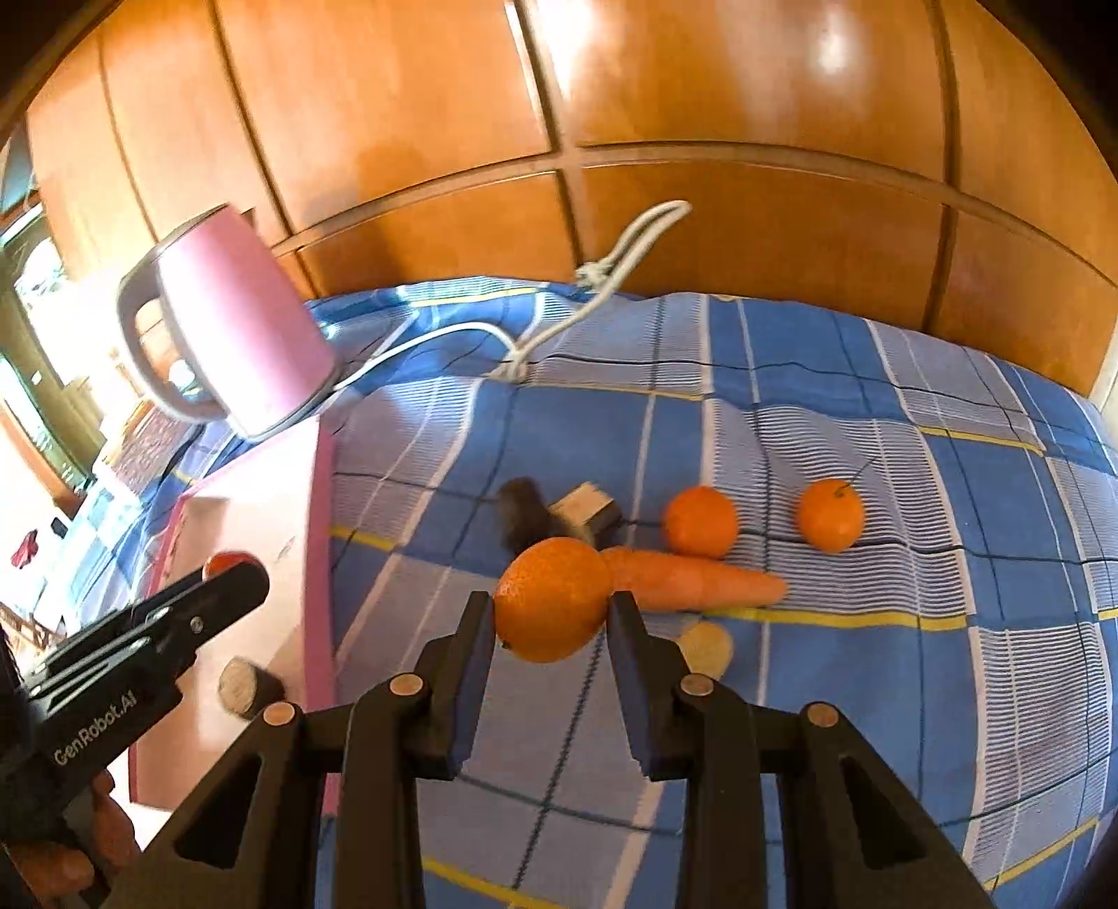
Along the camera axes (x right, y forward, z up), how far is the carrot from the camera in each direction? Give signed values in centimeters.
5.1, 18.3, -4.2
